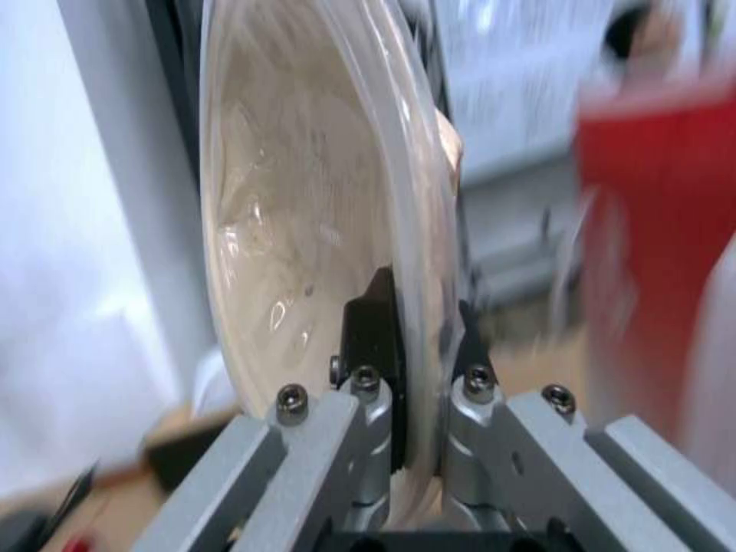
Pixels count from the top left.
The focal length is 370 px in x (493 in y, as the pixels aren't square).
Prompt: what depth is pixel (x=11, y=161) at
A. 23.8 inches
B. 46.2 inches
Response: A

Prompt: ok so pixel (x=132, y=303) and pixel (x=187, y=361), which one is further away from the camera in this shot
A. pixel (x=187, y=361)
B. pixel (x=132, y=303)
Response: A

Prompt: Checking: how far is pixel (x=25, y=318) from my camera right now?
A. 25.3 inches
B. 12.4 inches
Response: A

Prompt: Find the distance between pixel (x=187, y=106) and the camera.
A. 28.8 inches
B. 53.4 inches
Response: A

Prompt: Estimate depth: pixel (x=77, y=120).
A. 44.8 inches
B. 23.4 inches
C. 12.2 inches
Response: B

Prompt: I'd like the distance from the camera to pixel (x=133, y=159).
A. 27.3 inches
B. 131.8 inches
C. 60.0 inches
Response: A

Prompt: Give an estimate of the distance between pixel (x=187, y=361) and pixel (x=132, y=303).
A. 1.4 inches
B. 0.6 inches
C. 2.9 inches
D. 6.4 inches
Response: D

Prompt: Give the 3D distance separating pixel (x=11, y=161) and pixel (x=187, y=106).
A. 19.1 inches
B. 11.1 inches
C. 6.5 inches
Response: B

